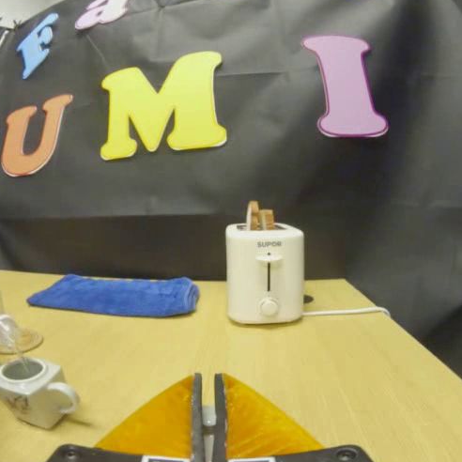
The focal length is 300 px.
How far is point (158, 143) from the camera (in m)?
0.71
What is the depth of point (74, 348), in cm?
37.1
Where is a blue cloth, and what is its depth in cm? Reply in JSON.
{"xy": [112, 297], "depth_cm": 57.1}
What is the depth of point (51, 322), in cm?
45.8
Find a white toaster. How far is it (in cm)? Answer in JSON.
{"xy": [267, 253], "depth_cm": 44.2}
